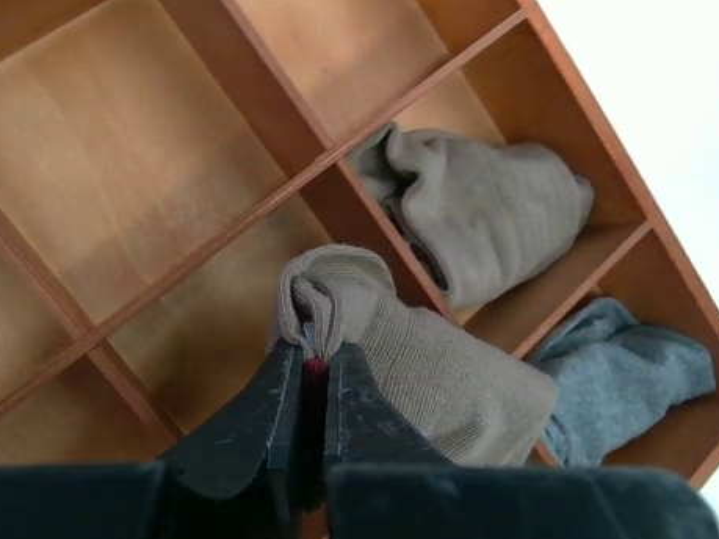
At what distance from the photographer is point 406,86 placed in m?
0.233

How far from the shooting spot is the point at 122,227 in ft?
0.639

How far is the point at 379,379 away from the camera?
14.6 cm

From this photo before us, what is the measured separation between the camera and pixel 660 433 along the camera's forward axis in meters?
0.241

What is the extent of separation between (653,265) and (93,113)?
0.203m

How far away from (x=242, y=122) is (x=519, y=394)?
127mm

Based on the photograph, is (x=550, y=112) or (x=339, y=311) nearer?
(x=339, y=311)

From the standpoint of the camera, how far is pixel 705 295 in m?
0.226

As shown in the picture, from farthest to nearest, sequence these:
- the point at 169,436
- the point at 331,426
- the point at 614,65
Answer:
the point at 614,65 > the point at 169,436 > the point at 331,426

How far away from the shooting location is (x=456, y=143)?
21.4 cm

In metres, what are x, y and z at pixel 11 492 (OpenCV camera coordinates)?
(-0.019, 0.012, 0.032)

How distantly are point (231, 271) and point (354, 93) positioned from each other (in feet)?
0.262

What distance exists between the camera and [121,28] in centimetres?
19.7

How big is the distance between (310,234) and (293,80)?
0.055 meters

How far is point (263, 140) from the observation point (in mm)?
208

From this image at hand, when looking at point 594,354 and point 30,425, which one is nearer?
point 30,425

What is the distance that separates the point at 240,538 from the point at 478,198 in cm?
17.2

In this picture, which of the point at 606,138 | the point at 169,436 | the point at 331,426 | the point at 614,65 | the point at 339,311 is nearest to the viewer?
the point at 331,426

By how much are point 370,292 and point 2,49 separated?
132mm

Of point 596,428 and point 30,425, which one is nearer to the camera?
point 30,425

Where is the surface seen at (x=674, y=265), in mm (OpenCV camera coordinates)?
(113, -1, 221)

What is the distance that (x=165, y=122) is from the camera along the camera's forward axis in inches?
7.90

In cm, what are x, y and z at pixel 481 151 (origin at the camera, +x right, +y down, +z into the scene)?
(4.2, -4.1, 21.3)
